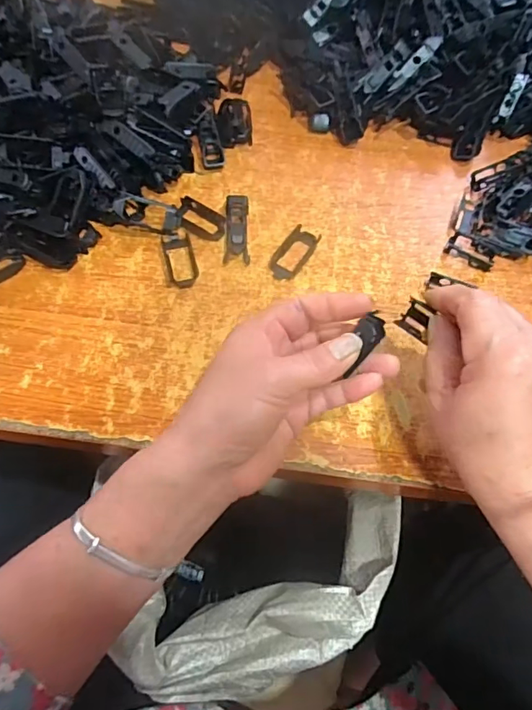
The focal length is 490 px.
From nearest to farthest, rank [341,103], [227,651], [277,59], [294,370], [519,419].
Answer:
[519,419] < [294,370] < [227,651] < [341,103] < [277,59]

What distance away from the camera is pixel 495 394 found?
0.233 meters

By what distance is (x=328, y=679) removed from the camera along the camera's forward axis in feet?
2.344

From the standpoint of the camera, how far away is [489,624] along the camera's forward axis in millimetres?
450

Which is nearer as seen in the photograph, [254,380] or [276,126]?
[254,380]

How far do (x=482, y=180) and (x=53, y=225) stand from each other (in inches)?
14.40

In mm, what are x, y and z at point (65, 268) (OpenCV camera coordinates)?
(-154, -67, 375)

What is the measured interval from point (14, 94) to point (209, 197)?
166 millimetres

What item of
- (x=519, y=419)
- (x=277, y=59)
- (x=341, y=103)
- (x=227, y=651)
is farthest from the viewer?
(x=277, y=59)

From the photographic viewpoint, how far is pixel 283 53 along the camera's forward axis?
488 millimetres

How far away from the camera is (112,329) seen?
35.3 cm

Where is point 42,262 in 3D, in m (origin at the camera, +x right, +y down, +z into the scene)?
(-0.172, -0.071, 0.375)

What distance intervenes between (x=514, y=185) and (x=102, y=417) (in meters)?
0.383

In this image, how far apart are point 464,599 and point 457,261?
31.9 cm

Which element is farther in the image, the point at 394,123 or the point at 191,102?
the point at 394,123

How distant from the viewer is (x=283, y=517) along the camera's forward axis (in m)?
0.694

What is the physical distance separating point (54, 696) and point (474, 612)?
381 millimetres

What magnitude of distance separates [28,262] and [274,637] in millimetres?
356

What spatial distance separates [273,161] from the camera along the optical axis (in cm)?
44.6

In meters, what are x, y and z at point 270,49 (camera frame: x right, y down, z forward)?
(0.004, -0.315, 0.505)

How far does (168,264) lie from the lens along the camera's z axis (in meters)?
0.378

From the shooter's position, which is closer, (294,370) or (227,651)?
(294,370)

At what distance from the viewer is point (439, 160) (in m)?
0.455
